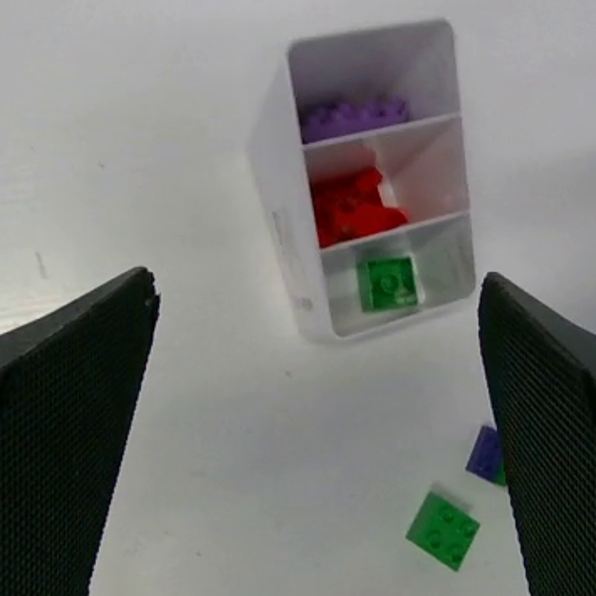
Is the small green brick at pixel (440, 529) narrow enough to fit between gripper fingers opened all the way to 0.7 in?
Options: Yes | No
No

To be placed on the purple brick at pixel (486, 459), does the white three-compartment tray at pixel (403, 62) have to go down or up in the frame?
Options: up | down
down

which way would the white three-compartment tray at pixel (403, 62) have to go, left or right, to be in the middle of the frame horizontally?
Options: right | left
left

